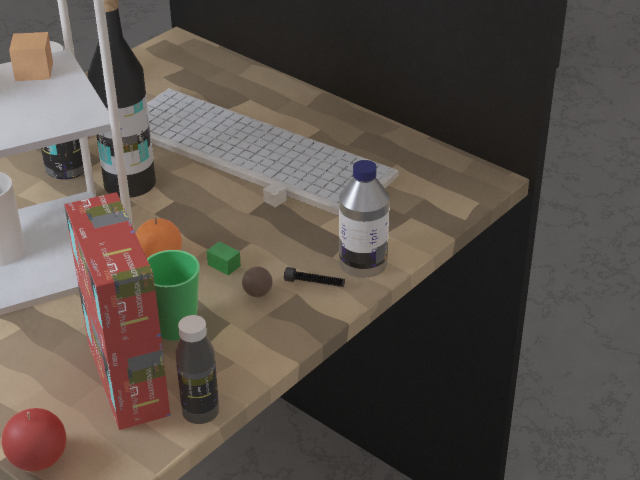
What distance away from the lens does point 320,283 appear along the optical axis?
156.6 cm

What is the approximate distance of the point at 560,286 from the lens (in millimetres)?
2791

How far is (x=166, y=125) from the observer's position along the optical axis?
185.1cm

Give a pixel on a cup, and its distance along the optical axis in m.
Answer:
[178, 295], 1.434 m

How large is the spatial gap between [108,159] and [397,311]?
0.65 metres

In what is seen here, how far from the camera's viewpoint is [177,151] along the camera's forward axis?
5.950ft

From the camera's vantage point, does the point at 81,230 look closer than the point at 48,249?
Yes

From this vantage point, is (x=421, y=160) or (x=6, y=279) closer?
(x=6, y=279)

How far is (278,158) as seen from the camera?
1776mm

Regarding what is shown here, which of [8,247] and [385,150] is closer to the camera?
[8,247]

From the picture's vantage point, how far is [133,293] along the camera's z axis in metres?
1.26

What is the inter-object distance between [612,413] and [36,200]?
4.333 feet

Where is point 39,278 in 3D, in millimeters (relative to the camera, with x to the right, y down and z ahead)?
(-368, 50, 1570)

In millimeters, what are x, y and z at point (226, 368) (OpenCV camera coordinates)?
(-113, 155, 1448)

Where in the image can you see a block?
(223,258)

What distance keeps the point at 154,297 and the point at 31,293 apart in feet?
1.10

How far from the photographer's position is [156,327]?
1300 mm

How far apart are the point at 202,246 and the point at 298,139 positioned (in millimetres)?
272

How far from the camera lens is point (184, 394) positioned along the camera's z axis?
1354 mm
